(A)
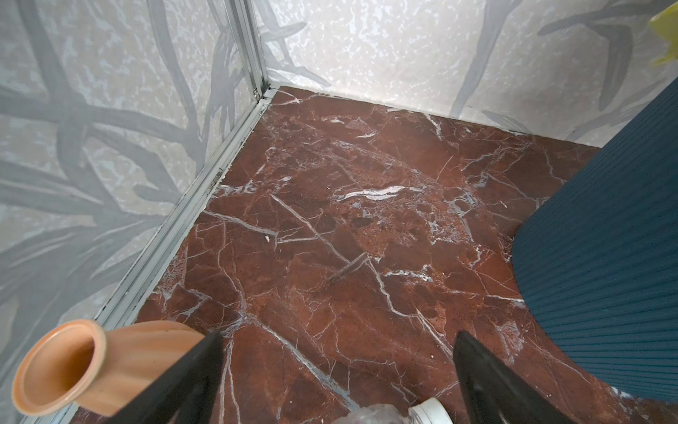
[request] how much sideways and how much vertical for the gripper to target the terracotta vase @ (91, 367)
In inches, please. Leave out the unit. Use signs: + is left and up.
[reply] (+4.8, -1.2)
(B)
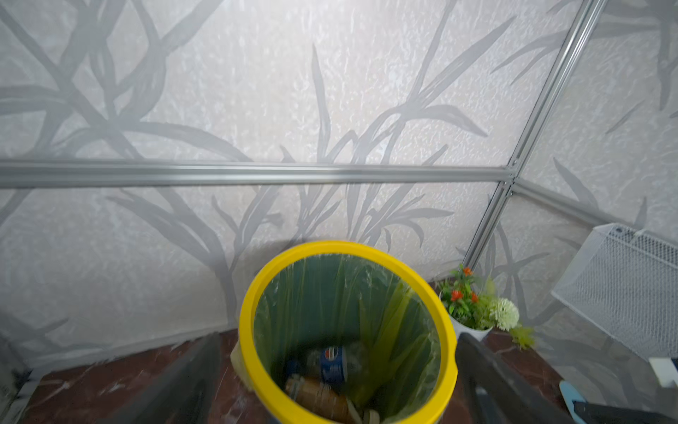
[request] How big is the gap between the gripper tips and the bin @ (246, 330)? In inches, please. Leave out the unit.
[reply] 8.4
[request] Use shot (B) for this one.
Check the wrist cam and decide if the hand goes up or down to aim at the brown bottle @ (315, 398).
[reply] down
